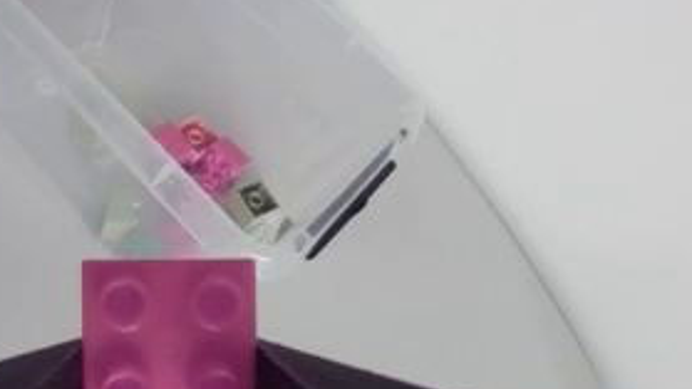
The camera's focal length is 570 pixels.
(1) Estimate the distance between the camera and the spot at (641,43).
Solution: 48.5 cm.
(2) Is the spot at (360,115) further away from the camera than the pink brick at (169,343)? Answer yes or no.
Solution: Yes.
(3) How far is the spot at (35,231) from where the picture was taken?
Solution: 36.4 cm.
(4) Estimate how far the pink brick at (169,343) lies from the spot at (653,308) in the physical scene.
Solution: 63.2 cm.
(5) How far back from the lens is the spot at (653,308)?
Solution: 57.6 cm.
